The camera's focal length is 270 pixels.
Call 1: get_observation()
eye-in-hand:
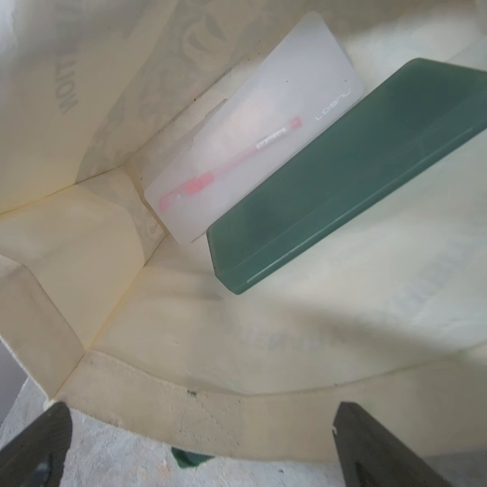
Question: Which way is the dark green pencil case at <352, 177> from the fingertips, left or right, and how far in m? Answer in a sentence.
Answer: Taken left-right from the claw, the dark green pencil case at <352, 177> is located 0.092 meters to the right.

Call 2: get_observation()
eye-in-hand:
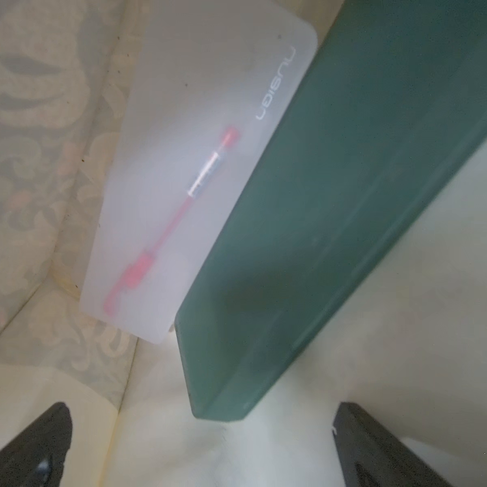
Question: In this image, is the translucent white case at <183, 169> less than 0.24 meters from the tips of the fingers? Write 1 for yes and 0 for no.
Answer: 1

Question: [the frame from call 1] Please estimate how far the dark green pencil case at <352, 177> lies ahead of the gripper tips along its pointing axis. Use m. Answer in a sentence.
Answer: Measured along the approach axis, the fingertips are short of the dark green pencil case at <352, 177> by 0.112 meters.

